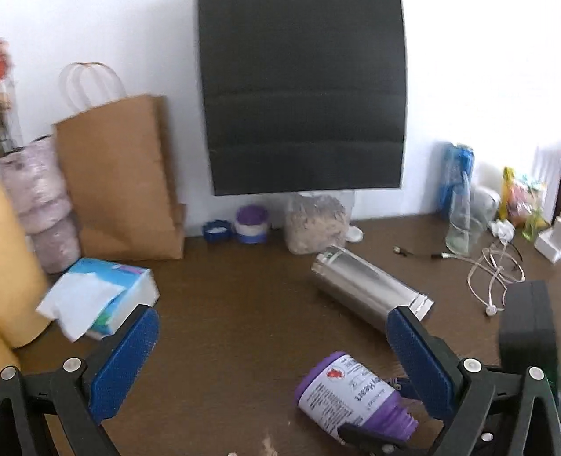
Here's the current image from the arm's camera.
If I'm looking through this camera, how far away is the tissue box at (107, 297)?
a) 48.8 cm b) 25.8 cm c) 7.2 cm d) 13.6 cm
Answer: b
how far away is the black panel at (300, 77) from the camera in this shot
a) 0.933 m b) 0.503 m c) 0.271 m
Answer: c
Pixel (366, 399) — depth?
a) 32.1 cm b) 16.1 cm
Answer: b
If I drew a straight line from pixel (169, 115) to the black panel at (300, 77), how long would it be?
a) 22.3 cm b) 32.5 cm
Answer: a
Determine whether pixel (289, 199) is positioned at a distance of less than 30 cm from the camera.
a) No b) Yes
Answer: a
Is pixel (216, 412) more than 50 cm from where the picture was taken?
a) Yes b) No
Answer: b
